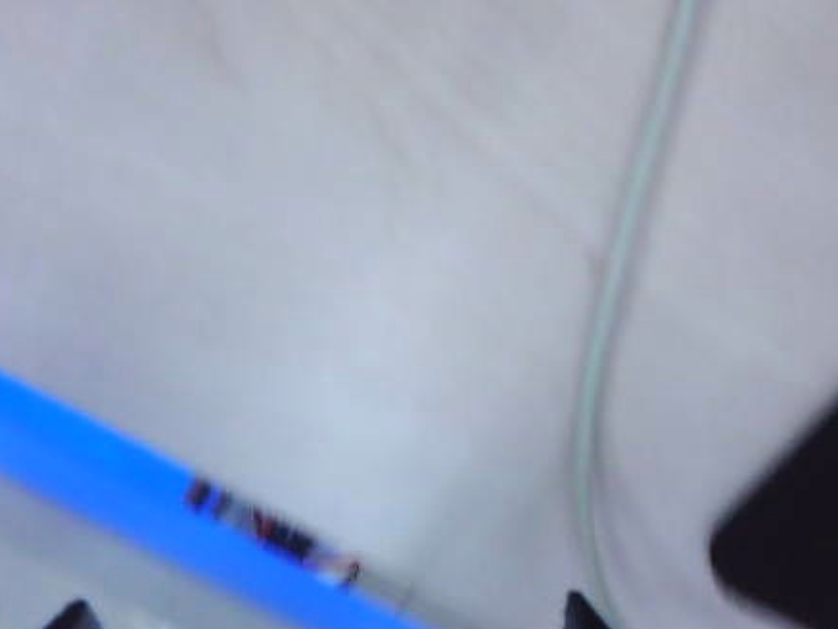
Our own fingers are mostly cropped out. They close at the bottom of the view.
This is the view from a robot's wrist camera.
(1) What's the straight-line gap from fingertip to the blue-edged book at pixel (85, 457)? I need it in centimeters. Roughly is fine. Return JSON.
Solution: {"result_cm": 15}
